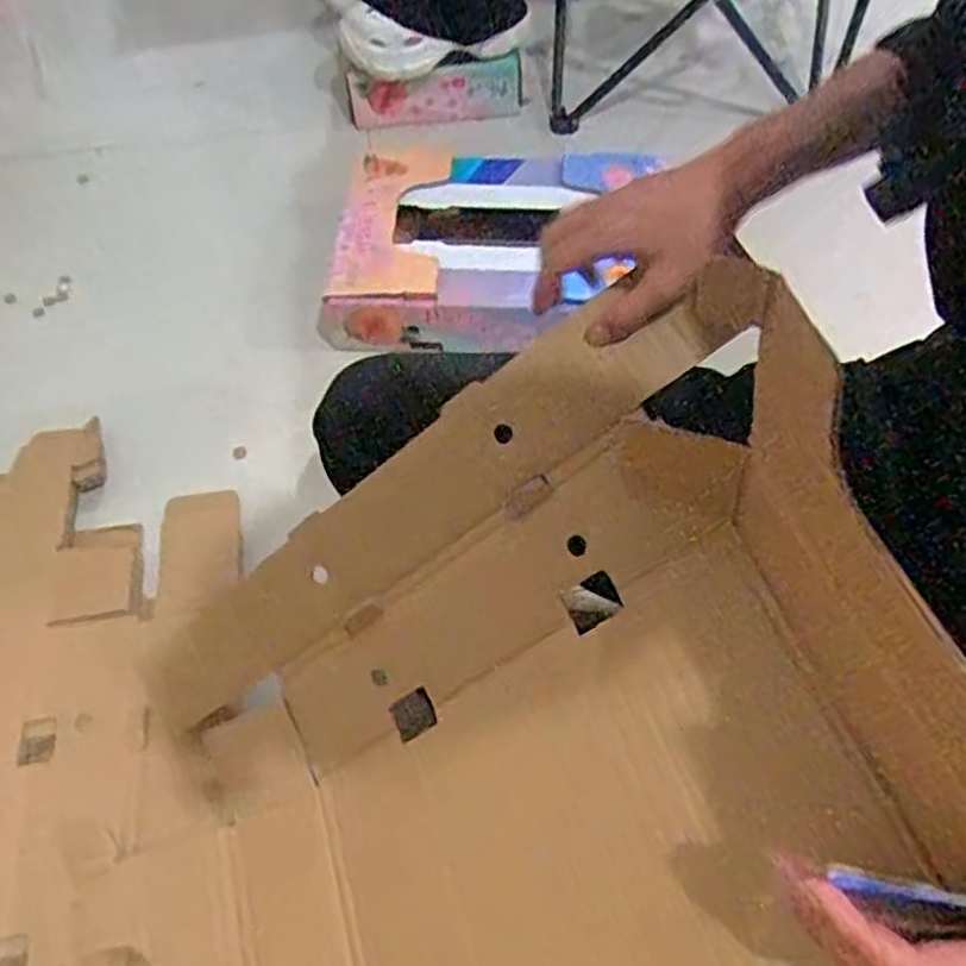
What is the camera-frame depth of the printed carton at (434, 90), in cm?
114.9
